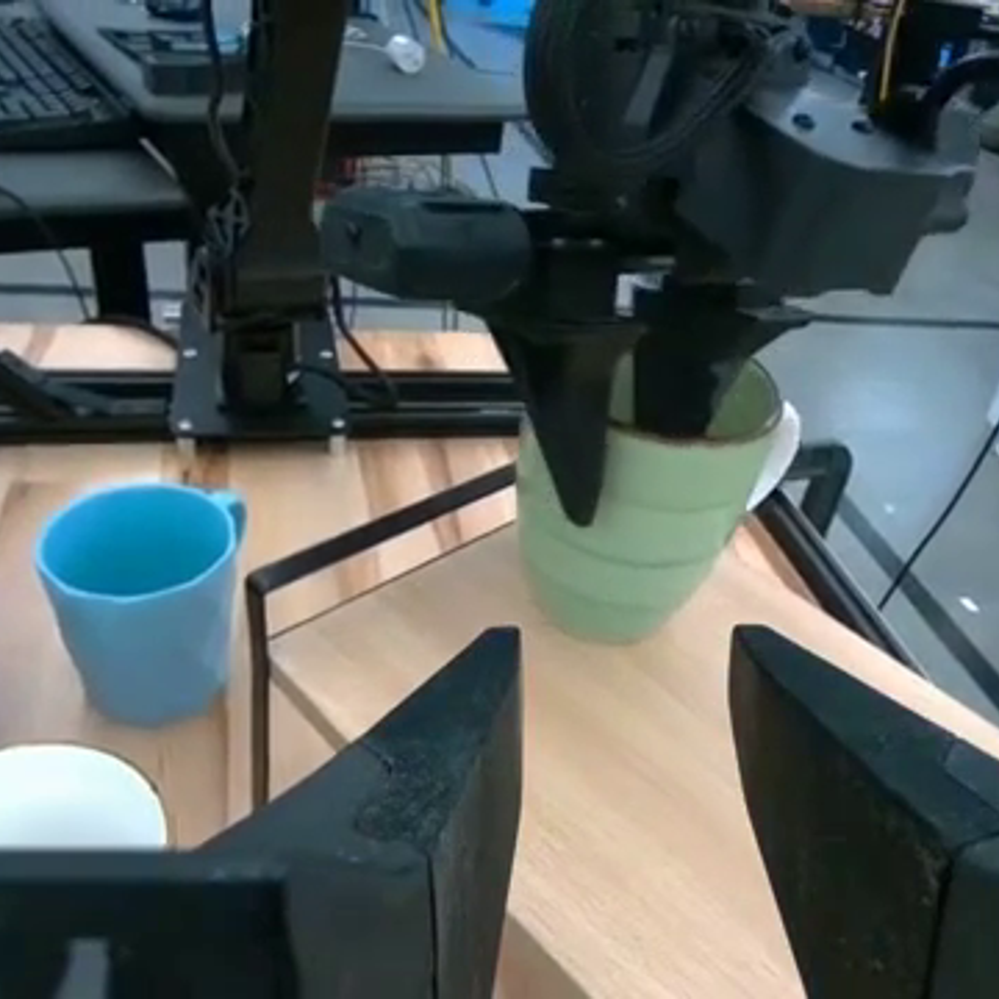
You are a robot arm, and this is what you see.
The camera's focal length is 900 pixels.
<question>From the camera's view, does putting your hand on the left side of the green mug at [617, 570] and pushing move the green mug at [617, 570] toward the blue mug at [134, 556]?</question>
<answer>no</answer>
<question>Does the blue mug at [134, 556] fall short of being as close to the camera as the green mug at [617, 570]?</question>
<answer>yes</answer>
<question>To get the blue mug at [134, 556] more centred, should the arm rotate the camera a bit right?</question>
<answer>no</answer>
